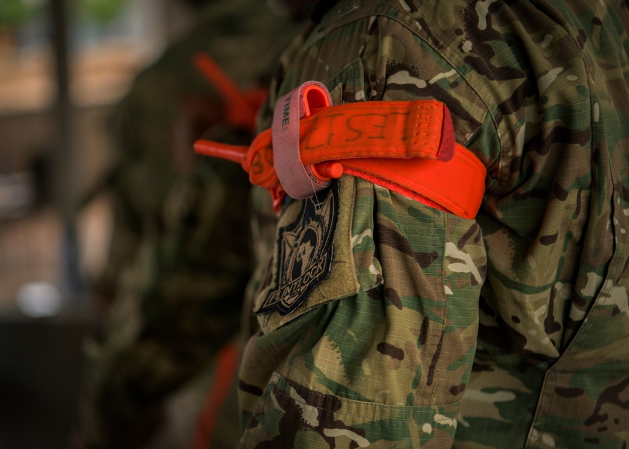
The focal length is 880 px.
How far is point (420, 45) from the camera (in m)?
0.516
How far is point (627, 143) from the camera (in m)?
0.545
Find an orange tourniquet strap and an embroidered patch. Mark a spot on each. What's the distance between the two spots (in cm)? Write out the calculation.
Orange tourniquet strap: pixel (378, 153), depth: about 49.5 cm
Embroidered patch: pixel (303, 253), depth: about 53.2 cm
Gap across the image: about 7.2 cm
Depth gap = 53.2 - 49.5 = 3.7 cm
Straight-line distance = sqrt(gap across the image^2 + depth gap^2) = sqrt(7.2^2 + 3.7^2) = 8.1 cm
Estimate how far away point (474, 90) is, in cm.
51.0
